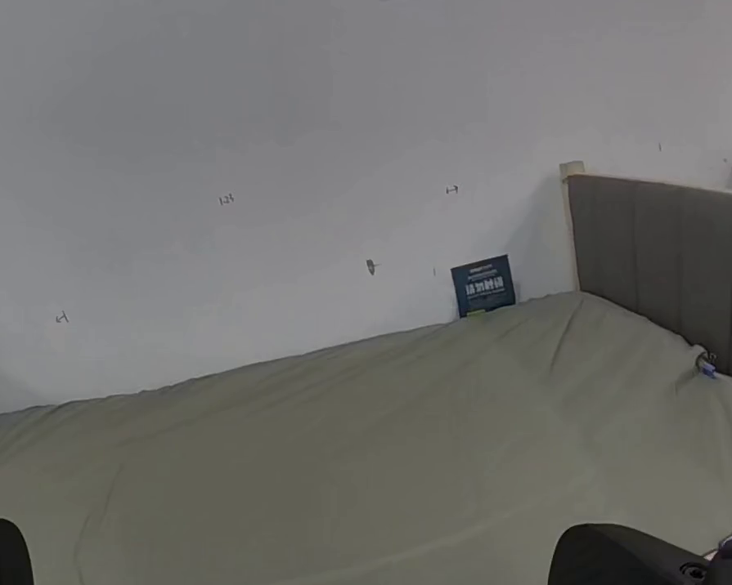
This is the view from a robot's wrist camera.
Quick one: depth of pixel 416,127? 121.5 cm.
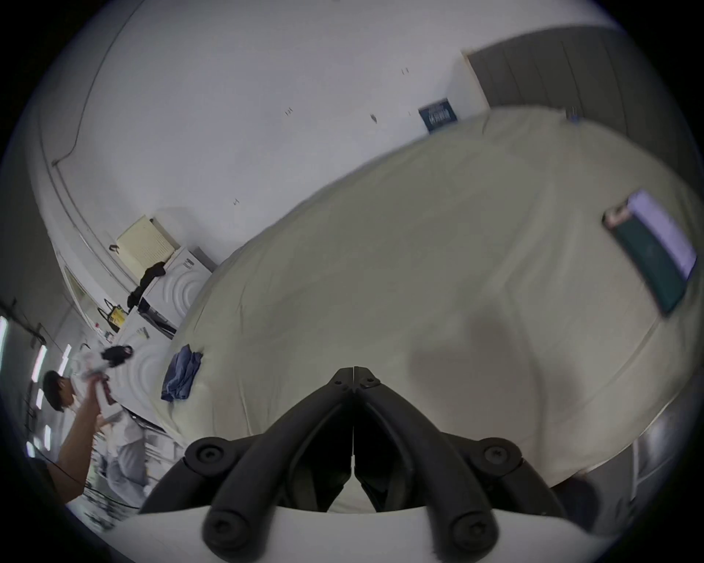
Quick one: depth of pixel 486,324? 18.1 cm.
